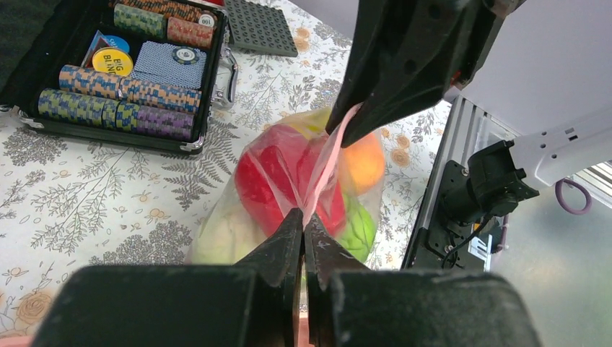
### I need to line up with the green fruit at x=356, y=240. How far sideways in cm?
4.2 centimeters right or so.

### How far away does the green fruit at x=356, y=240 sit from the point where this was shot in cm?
Roughly 25.4 centimeters.

